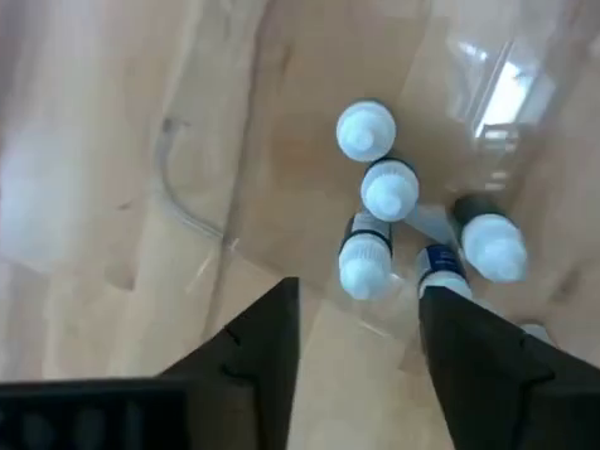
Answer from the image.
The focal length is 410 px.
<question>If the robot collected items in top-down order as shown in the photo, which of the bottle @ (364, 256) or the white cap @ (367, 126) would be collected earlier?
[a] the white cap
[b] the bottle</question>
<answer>[a]</answer>
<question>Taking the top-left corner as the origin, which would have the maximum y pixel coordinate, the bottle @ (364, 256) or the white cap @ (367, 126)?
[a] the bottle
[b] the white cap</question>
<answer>[a]</answer>
